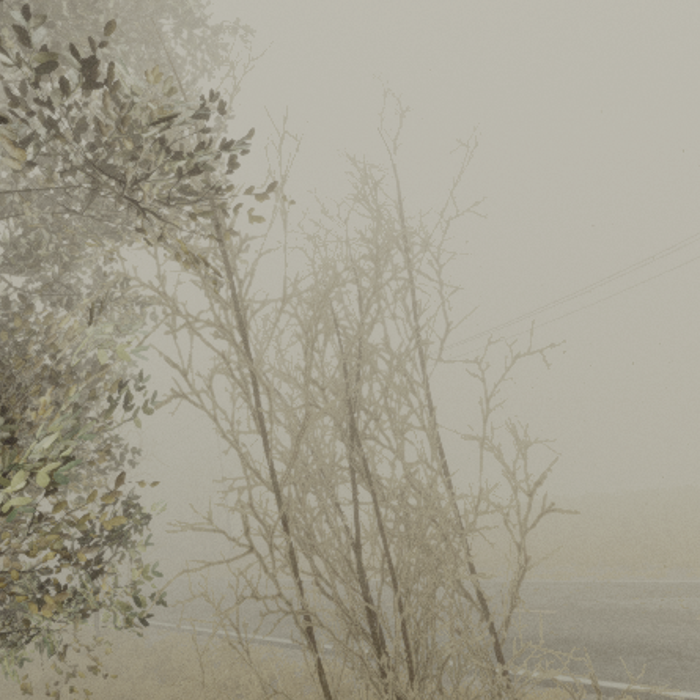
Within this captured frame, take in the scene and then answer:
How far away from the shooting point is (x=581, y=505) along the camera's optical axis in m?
34.4

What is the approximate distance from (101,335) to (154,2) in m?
6.27

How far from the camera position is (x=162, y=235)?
4.39 meters

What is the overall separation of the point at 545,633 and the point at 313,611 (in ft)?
34.2

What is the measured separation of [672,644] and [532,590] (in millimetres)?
6239

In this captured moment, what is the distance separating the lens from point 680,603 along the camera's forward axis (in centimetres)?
1520

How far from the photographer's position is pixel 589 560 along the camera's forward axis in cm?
2137

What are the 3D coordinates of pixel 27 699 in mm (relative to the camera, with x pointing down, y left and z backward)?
(11818, 11222, -17969)

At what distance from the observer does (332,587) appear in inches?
292

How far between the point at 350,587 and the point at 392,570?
0.66 meters

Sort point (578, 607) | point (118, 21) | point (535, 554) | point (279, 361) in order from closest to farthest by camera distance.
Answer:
point (118, 21)
point (279, 361)
point (578, 607)
point (535, 554)

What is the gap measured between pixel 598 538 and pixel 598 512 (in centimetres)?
700

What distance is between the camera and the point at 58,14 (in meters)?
5.75

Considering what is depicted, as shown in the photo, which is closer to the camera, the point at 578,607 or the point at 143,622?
the point at 143,622

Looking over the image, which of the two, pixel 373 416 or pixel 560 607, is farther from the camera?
pixel 560 607

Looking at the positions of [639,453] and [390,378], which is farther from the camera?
[639,453]

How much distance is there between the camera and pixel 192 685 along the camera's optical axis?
15220 mm

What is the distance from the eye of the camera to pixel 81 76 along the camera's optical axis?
3.17m

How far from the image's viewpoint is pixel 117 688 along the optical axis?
53.0 feet

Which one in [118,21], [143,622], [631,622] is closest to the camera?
[118,21]

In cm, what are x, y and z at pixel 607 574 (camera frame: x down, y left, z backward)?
(746, -866, -1931)
